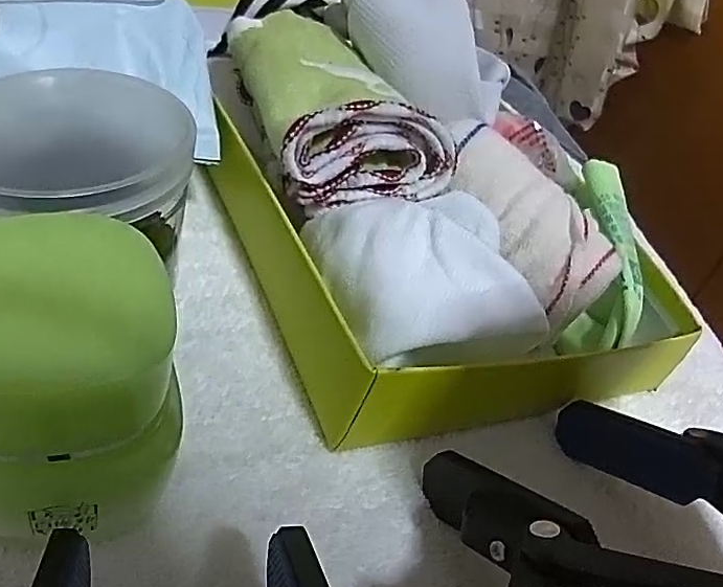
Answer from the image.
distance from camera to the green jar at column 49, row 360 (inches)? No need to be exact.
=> 4 inches
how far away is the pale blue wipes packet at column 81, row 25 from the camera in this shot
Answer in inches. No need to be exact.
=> 8 inches
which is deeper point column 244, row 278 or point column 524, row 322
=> point column 244, row 278
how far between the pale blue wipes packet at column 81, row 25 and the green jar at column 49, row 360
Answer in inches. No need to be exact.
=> 6 inches
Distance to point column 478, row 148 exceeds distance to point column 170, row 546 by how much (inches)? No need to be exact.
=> 3 inches
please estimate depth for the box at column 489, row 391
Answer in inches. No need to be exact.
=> 7 inches
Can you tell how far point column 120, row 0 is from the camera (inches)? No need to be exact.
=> 8 inches
